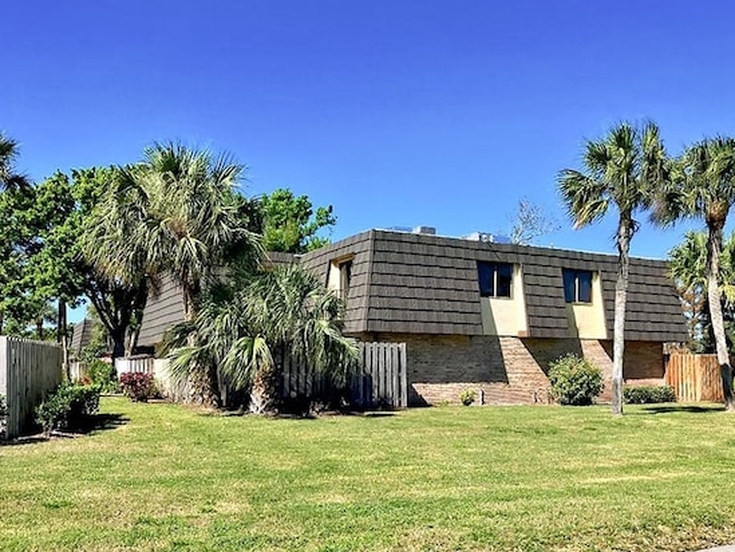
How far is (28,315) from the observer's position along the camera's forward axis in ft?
117

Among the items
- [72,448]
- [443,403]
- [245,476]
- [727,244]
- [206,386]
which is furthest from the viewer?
[727,244]

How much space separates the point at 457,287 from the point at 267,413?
27.4 feet

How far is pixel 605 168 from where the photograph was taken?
19049mm

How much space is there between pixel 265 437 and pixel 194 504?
6.03 m

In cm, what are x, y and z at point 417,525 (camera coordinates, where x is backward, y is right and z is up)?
(-637, 41, -208)

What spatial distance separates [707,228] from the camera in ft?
67.9

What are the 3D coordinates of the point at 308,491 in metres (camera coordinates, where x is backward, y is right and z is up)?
(-8.16, -0.63, -2.29)

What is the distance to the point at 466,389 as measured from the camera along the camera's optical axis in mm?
24019

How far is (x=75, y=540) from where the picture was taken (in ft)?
19.5

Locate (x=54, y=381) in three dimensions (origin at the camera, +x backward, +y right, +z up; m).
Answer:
(-15.91, -6.44, -2.16)

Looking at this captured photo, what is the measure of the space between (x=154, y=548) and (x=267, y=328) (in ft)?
38.1

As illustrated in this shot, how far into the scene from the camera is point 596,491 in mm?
8194

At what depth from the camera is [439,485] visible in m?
8.60

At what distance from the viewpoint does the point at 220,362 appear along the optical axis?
58.1 feet

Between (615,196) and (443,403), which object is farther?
(443,403)

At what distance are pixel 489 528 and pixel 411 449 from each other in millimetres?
5713

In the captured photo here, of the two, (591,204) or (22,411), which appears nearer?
(22,411)

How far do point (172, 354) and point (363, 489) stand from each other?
35.9ft

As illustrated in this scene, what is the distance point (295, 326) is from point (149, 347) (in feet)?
62.3

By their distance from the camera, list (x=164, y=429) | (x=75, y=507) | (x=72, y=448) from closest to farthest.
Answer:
(x=75, y=507), (x=72, y=448), (x=164, y=429)

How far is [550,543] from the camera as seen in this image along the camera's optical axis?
5.90m

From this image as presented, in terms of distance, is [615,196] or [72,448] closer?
[72,448]
